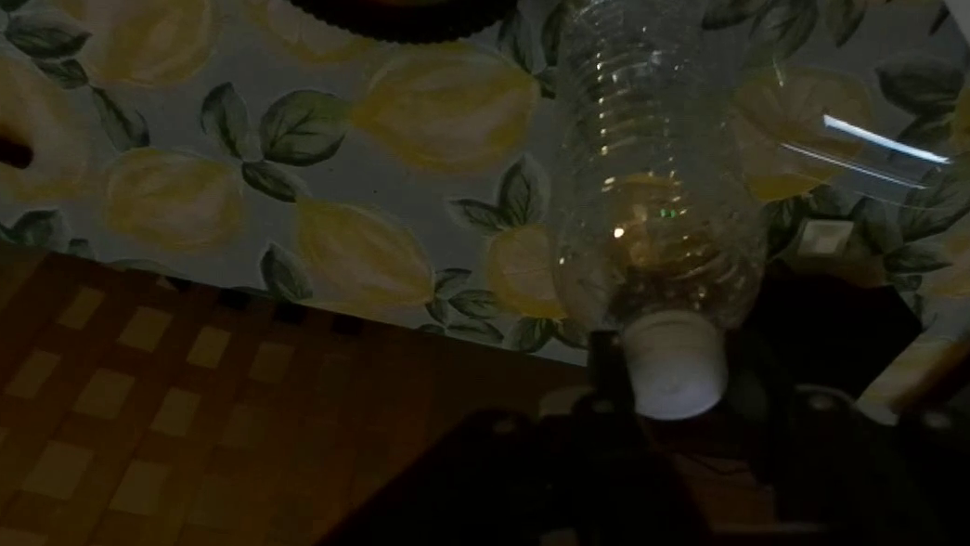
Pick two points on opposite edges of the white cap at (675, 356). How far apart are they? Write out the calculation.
Actual span ≈ 2.6 cm
Edge pixels: (667, 311), (687, 417)
Span in the image = √((687 - 667)² + (417 - 311)²) = 108 px
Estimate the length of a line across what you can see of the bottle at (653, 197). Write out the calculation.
Actual span ≈ 5.7 cm
Edge pixels: (554, 197), (750, 197)
Span in the image = 750 - 554 = 196 px
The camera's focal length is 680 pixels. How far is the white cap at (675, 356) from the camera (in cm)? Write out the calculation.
Distance = focal length · actual span / span in the image = 680 · 2.6 / 108 = 16.4 cm
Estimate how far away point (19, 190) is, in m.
0.372
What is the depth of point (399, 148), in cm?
34.3
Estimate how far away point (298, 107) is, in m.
0.329
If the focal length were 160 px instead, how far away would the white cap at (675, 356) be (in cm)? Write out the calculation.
Distance = focal length · actual span / span in the image = 160 · 2.6 / 108 = 3.9 cm
